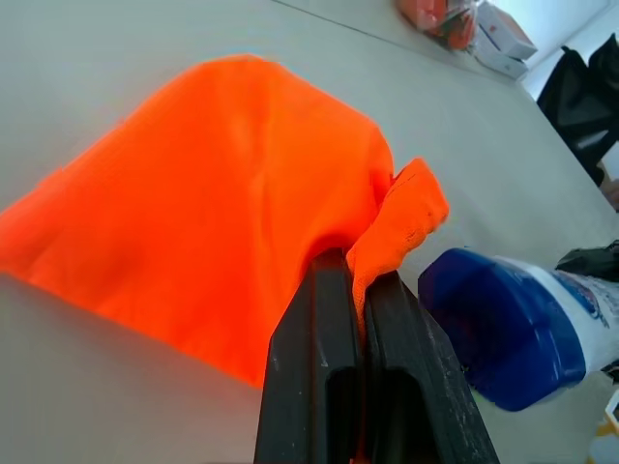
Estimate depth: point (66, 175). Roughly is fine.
0.12 m.
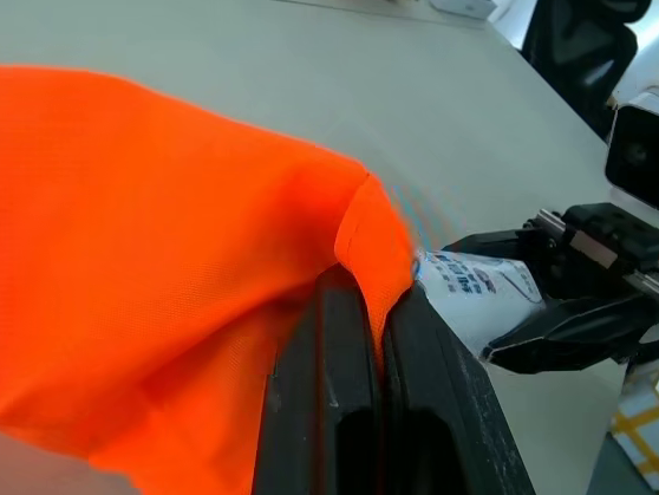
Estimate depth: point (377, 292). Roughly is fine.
0.07 m.
